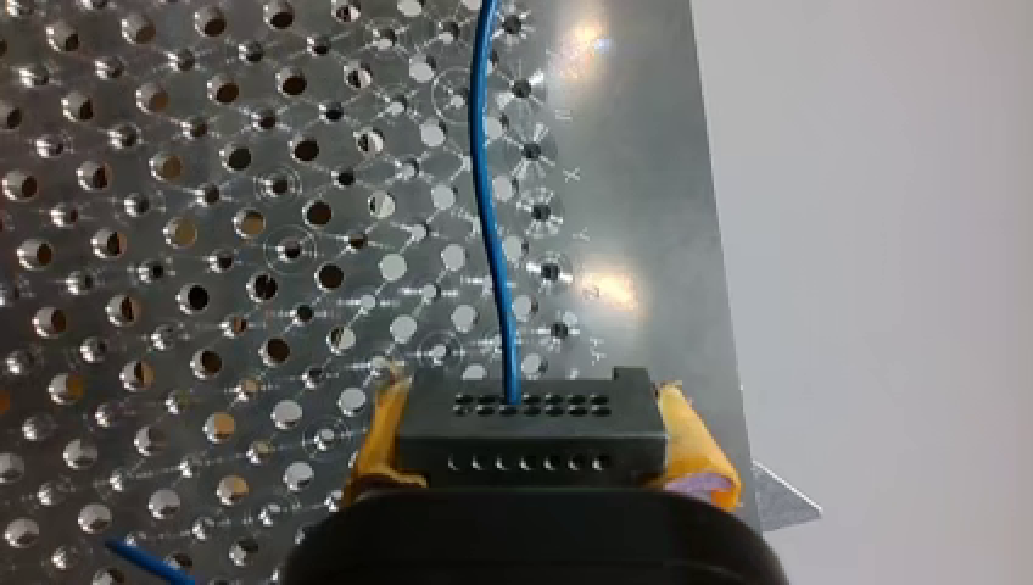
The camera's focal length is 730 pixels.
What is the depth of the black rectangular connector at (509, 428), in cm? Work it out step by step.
True span ≈ 3.9 cm
Opposite edges: (397, 430), (663, 427)
Span in pixels = sqrt((663 - 397)^2 + (430 - 427)^2) = 266 px
Depth = focal length * true span / span in pixels = 730 * 3.9 / 266 = 10.7 cm
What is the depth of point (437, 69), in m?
0.231
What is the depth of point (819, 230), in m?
0.273
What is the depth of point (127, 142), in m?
0.216
